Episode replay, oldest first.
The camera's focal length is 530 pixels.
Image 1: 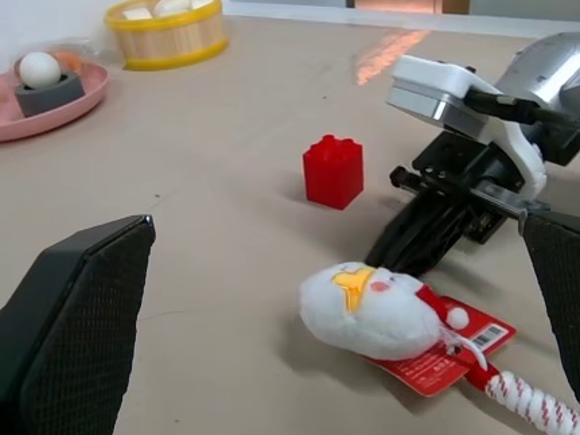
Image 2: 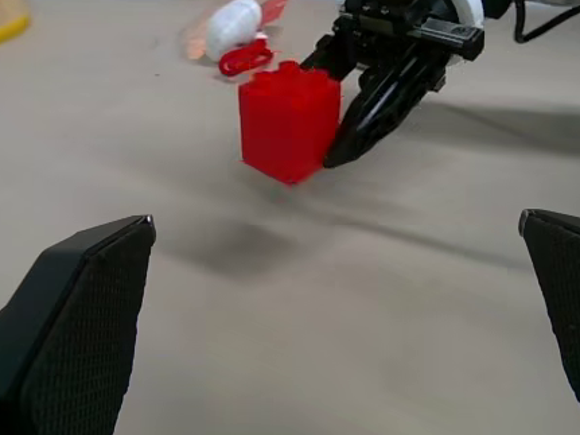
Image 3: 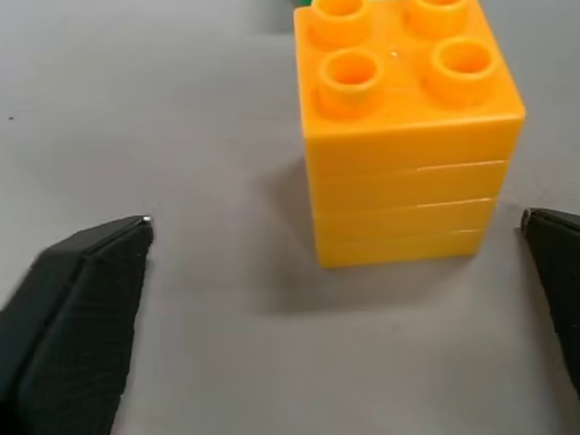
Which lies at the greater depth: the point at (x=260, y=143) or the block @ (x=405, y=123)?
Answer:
the point at (x=260, y=143)
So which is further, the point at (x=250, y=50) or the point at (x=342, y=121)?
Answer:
the point at (x=250, y=50)
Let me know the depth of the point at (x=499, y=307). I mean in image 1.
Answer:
277 millimeters
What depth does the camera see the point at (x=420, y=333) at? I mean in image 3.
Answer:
90 millimeters
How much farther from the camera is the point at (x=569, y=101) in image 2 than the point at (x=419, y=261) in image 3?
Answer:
284 millimeters
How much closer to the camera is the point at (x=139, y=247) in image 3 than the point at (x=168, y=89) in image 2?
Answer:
340 millimeters
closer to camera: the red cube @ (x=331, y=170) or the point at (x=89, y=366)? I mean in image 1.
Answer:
the point at (x=89, y=366)
